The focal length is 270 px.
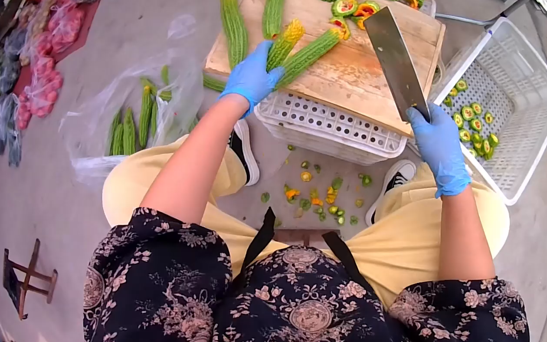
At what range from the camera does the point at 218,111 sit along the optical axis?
1.159 ft

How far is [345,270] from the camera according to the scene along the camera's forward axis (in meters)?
0.385

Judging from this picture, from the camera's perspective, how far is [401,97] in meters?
0.378

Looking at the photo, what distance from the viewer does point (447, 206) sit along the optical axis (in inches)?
12.03

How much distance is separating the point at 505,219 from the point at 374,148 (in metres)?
0.317

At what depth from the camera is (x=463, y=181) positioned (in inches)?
11.00

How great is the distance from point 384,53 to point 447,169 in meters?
0.204

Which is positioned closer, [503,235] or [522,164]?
[503,235]

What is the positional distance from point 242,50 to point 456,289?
589mm

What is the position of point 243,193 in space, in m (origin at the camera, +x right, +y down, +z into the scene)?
(-0.106, 0.076, 0.945)

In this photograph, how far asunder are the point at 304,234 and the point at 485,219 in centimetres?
59.4

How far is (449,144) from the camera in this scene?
0.960 ft

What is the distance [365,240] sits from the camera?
0.473 m

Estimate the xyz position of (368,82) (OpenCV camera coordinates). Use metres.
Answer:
(0.194, -0.199, 0.532)

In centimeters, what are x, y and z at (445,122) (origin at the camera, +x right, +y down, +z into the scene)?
(22.5, -7.7, 30.2)

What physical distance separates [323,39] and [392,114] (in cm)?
22.1

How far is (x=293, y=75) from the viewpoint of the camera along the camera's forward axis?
1.755 ft

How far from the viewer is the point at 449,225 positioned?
0.300 m

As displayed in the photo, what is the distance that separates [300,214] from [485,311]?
699 millimetres

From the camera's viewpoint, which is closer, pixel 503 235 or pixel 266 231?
pixel 503 235
